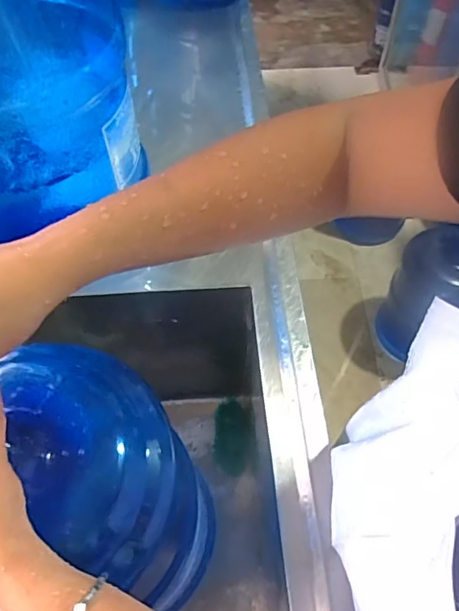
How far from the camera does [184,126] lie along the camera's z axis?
118.3 cm

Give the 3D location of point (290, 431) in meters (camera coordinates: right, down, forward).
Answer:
(0.064, 0.133, 0.519)

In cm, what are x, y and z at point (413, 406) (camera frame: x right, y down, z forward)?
(11.2, 6.1, 29.9)

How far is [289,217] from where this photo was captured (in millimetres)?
341

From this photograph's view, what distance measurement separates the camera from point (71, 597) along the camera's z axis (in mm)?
285

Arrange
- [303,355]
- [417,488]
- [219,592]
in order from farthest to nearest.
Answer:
[219,592] > [303,355] > [417,488]

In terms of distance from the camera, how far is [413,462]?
0.917 feet

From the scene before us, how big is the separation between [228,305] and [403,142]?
0.525 m

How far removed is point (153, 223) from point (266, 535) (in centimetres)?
65.3

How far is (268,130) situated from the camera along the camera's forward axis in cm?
32.6

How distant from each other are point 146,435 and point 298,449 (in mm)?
156

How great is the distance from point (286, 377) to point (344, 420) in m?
0.929

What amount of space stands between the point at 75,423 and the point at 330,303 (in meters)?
1.362

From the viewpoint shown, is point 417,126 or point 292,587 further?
point 292,587

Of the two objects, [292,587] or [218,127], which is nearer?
[292,587]

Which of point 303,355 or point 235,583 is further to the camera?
point 235,583

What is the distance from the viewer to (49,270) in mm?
277

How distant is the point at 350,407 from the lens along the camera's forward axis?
1.442 metres

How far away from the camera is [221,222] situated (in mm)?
320

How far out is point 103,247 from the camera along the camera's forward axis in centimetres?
28.7

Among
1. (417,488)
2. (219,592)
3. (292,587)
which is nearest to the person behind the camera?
(417,488)

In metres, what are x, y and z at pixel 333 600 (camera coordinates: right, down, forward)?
(0.088, 0.251, 0.412)

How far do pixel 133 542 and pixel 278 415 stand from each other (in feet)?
0.641
